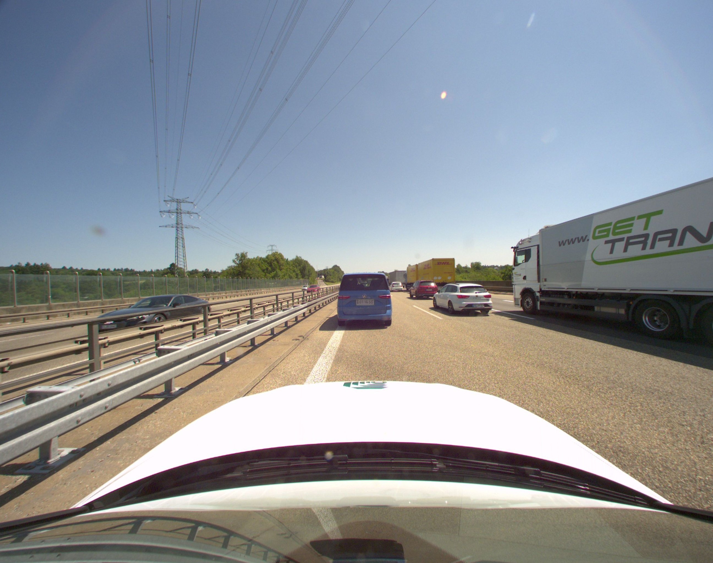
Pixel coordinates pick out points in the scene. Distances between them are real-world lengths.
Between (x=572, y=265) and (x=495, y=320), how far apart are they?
10.4 feet

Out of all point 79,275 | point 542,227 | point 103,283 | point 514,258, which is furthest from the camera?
point 103,283

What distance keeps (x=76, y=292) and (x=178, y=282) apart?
39.5ft

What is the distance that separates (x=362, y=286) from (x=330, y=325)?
1782 millimetres

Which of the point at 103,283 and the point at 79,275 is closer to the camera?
the point at 79,275

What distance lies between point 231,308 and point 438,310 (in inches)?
379

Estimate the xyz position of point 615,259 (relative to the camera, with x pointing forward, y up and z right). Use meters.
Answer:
(7.88, 0.58, 7.50)

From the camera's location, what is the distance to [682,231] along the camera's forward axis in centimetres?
621

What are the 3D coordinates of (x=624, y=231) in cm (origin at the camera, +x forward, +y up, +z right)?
(760, 135, 751)

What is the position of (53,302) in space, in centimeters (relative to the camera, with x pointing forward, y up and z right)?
(2058, -174, -2379)

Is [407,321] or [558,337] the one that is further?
[407,321]

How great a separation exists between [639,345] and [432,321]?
212 inches

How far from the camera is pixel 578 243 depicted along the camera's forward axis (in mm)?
9062

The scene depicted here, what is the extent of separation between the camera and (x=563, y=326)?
340 inches

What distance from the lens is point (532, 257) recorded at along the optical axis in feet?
38.4

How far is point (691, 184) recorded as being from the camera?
5980 millimetres

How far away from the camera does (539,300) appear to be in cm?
1126

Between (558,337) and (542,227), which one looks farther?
(542,227)

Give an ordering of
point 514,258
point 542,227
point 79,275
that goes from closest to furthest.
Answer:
point 542,227 < point 514,258 < point 79,275

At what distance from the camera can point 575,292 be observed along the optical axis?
947cm

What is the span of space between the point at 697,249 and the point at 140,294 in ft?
127

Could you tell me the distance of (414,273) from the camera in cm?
3958

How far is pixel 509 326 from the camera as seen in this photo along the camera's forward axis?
29.0ft
